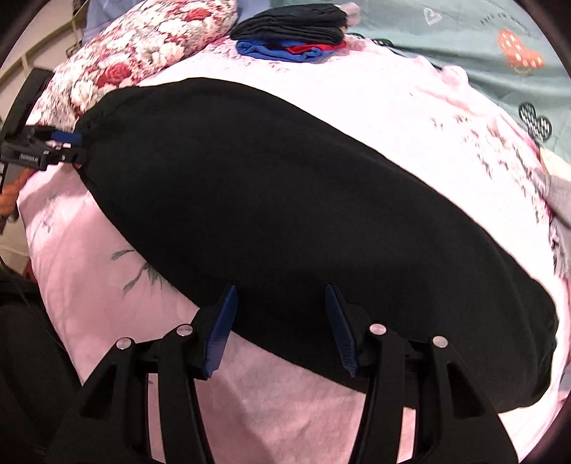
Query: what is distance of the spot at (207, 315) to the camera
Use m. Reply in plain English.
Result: In camera coordinates, the spot at (207, 315) has a depth of 0.085 metres.
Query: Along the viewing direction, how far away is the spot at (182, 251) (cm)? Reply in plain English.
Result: In this image, the depth of the spot at (182, 251) is roughly 13.1 centimetres.
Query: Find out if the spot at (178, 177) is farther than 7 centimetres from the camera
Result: yep
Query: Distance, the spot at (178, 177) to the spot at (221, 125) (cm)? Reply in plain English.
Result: The direct distance between the spot at (178, 177) and the spot at (221, 125) works out to 6.8 centimetres.
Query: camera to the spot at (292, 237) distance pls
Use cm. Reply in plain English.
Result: The z-distance from the camera to the spot at (292, 237) is 13.4 centimetres.
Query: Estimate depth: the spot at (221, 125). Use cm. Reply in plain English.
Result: In this image, the depth of the spot at (221, 125) is roughly 18.2 centimetres.
